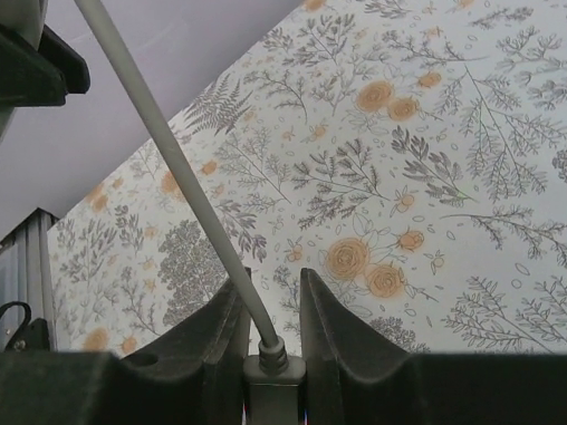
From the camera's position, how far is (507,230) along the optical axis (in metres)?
0.32

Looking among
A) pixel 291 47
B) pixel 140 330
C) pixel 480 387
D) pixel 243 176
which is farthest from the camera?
pixel 291 47

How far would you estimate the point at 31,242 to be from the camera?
67.0cm

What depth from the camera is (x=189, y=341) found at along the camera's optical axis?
83 mm

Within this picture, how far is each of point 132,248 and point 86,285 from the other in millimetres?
79

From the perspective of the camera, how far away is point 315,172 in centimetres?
44.3

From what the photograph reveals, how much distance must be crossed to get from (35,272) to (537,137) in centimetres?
63.6

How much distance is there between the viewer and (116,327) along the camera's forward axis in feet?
1.56

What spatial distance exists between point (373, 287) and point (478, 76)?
21.8 cm

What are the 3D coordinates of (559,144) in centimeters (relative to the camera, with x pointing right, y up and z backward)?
(20.9, 5.1, -33.1)

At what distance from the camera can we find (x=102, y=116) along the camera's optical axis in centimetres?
63.2

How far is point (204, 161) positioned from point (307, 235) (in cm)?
20.2

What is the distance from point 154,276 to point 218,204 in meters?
0.11

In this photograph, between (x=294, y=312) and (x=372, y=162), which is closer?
(x=294, y=312)

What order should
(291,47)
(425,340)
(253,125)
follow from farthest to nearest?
(291,47), (253,125), (425,340)

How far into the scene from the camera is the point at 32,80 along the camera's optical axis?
159 mm

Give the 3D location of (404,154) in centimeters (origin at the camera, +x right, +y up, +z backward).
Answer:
(10.9, 5.2, -39.8)

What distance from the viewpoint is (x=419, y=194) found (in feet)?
1.21

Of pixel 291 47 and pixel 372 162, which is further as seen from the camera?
pixel 291 47

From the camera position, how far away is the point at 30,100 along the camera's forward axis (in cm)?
16.3

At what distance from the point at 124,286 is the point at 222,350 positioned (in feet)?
1.51

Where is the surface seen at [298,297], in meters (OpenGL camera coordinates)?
(0.013, -0.073, -0.379)

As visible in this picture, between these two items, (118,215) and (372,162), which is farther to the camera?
(118,215)
